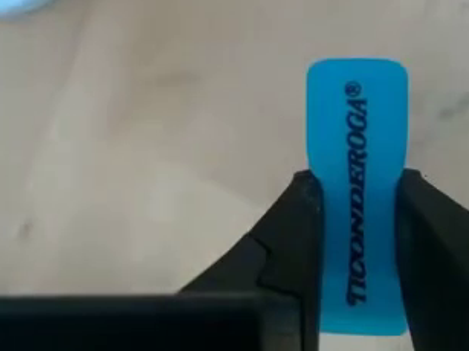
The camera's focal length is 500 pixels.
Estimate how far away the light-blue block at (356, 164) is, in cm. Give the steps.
Physical size ~ 4.9 cm
Edge pixels: (356, 58), (356, 334)
Size in pixels = 334 - 58 = 276 px
Distance = focal length * physical size / size in pixels = 500 * 4.9 / 276 = 8.9 cm
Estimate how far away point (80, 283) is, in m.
0.158
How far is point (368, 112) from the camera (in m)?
0.088
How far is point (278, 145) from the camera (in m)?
0.147
